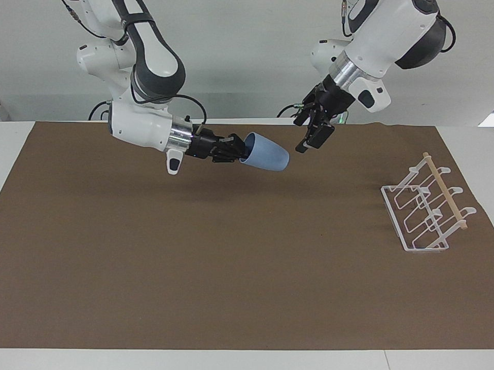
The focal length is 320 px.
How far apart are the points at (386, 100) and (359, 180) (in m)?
0.549
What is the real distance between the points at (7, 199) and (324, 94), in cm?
100.7
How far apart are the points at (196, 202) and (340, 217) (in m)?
0.462
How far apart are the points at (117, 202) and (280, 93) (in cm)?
128.7
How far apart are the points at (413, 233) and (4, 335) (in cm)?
116.5
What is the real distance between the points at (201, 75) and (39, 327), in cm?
142.5
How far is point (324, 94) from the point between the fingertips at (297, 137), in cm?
13.9
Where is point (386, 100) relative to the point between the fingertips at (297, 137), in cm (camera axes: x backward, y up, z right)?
15.8, 4.3, 12.8
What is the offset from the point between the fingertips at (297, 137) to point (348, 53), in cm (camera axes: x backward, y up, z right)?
17.1, 12.5, 5.3
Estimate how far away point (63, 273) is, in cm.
88.5
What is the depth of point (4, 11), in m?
1.465
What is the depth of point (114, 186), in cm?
105.7
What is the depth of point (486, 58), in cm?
175.9
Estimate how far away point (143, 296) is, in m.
0.854
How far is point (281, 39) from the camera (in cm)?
162.9
